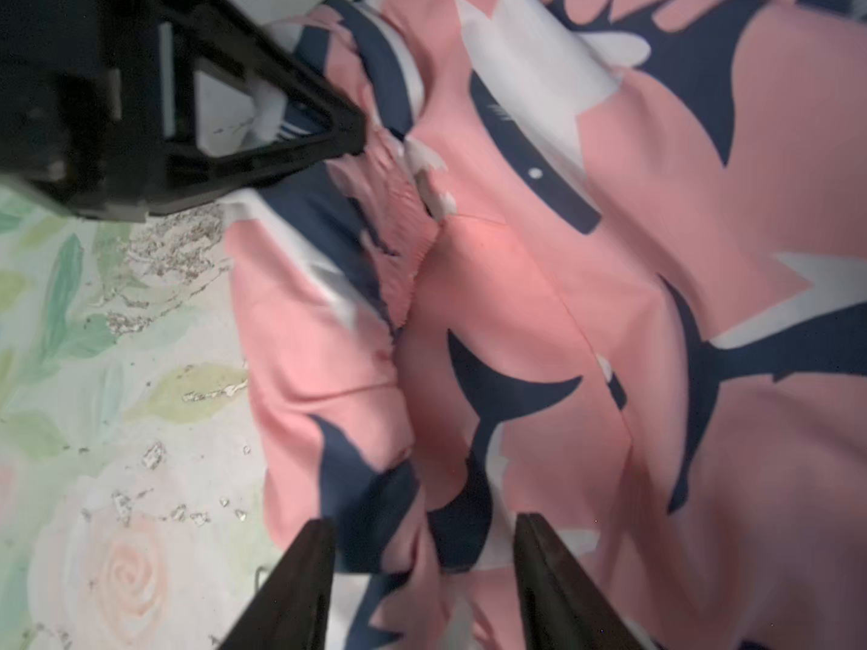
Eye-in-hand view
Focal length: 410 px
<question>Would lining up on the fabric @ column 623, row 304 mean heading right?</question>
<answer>Yes.</answer>
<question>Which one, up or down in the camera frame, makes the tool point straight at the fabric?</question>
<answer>up</answer>
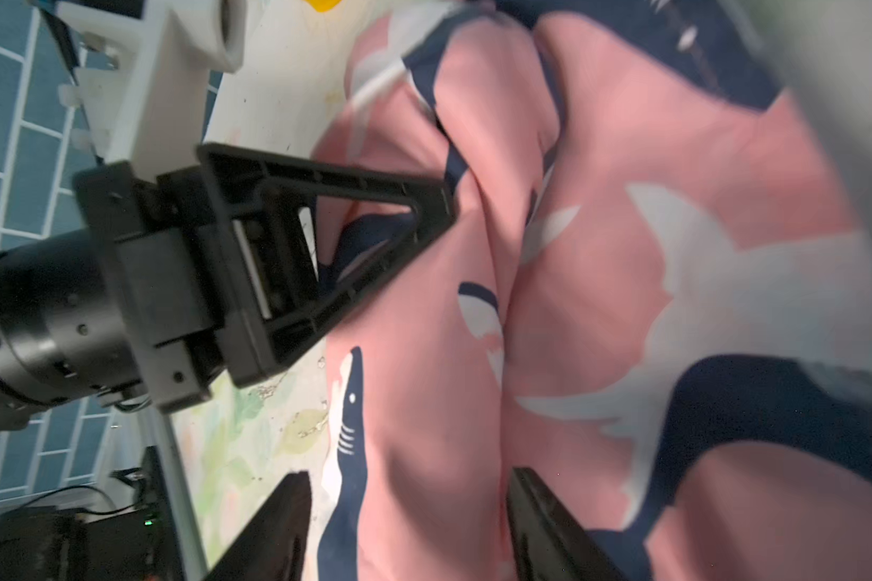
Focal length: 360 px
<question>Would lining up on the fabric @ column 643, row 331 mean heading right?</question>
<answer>Yes.</answer>
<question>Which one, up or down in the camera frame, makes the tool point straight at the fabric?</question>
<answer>up</answer>
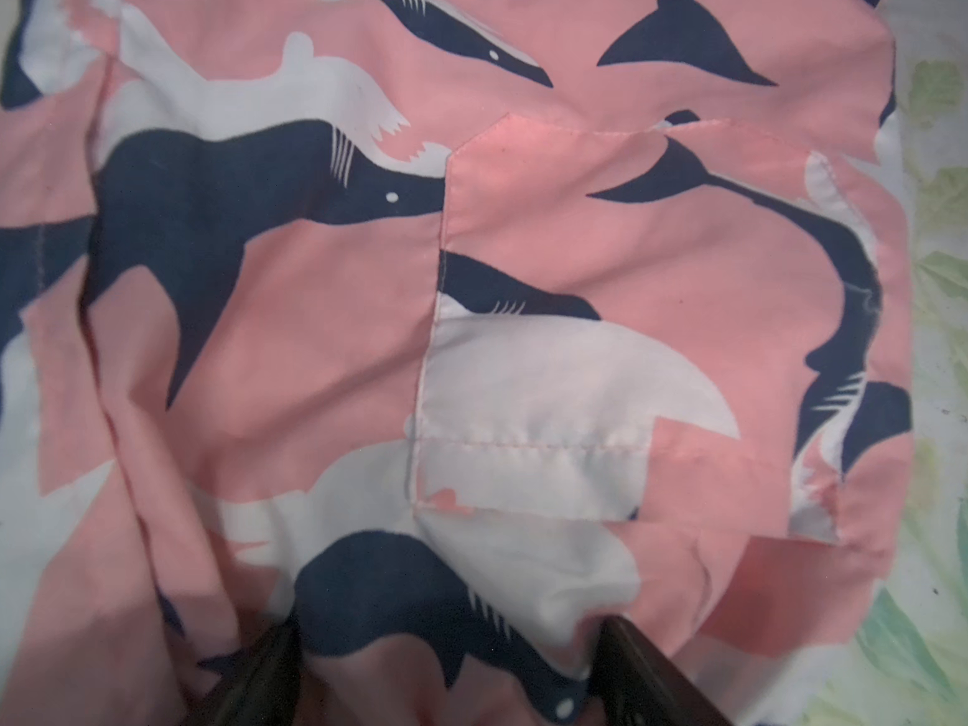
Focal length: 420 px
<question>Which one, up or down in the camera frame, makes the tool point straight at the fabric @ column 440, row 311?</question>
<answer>up</answer>
